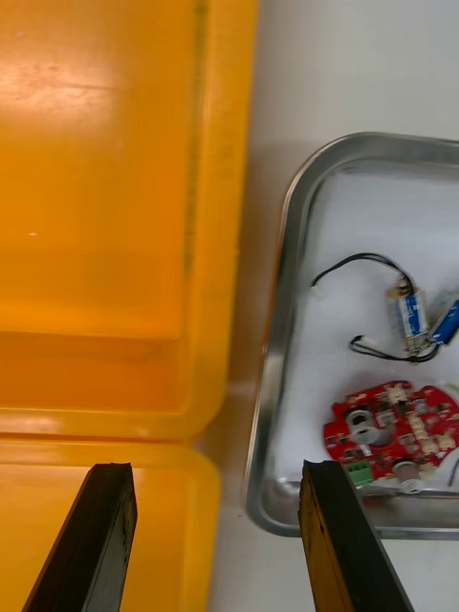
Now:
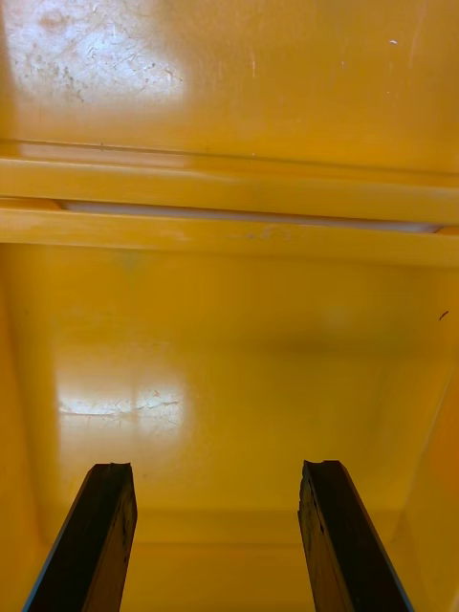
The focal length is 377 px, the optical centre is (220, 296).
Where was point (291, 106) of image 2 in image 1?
out of view
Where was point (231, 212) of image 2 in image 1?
out of view
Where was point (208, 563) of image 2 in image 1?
out of view
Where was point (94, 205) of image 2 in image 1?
out of view
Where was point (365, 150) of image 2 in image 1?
[31, 321]
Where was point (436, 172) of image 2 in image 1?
[105, 337]
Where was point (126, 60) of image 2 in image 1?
out of view
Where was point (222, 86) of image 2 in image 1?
out of view
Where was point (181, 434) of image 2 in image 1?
out of view
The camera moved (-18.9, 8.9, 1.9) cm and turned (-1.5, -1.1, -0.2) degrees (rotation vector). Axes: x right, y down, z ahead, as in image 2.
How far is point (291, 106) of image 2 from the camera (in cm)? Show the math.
Match in image 1: out of view, so can't triangulate
Depth by eye: about 19.8 cm
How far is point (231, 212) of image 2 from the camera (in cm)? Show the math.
Match in image 1: out of view, so can't triangulate
Depth by eye: about 15.5 cm
